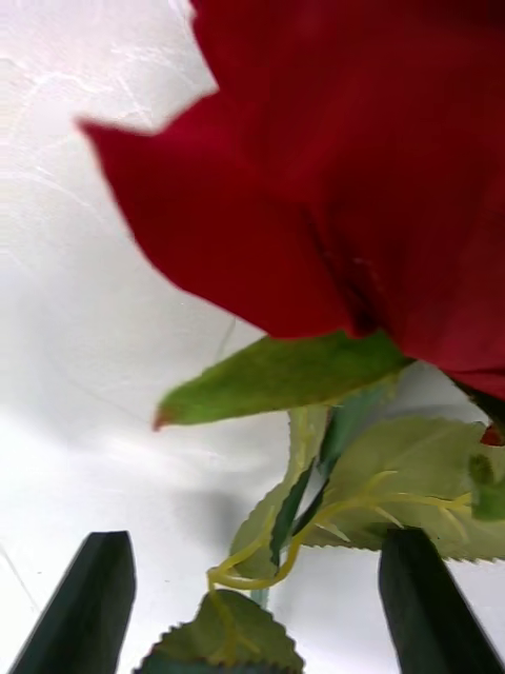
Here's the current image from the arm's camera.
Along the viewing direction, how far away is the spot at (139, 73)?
3.0 in
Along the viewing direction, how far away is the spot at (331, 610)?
5.4 in
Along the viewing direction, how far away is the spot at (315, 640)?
5.8 in
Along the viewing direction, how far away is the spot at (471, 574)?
4.6 in
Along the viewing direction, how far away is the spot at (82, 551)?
3.8 in
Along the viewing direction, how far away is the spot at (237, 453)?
4.5 in
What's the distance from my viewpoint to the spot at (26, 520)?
5.8 in
